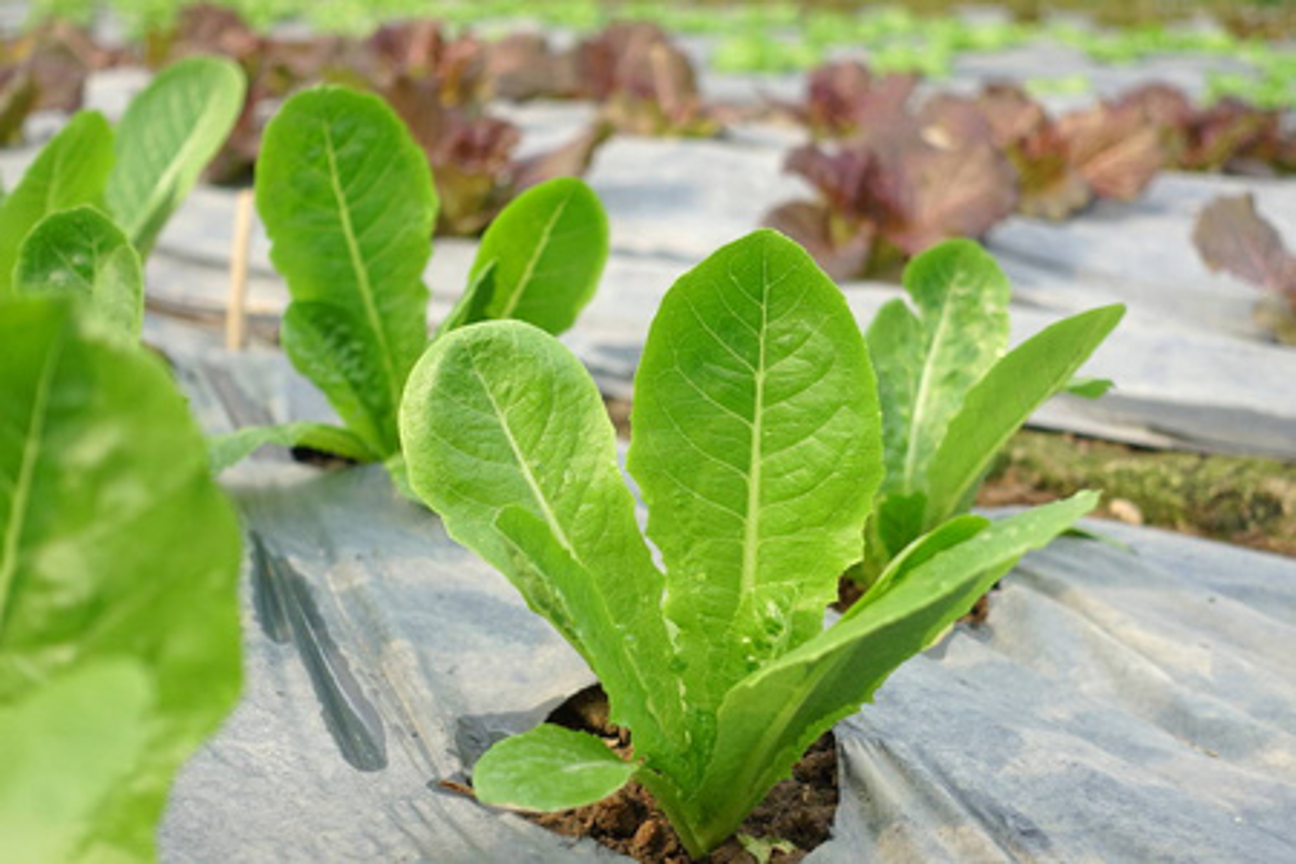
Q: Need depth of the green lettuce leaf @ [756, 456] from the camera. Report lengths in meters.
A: approximately 0.643 meters
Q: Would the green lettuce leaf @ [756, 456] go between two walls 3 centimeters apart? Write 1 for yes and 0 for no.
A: 0
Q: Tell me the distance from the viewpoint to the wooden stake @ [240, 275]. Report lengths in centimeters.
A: approximately 103.5 centimeters
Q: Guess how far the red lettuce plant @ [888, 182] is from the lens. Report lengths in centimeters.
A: approximately 116.6 centimeters
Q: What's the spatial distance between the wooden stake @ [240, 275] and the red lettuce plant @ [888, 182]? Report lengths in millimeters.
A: approximately 361 millimeters
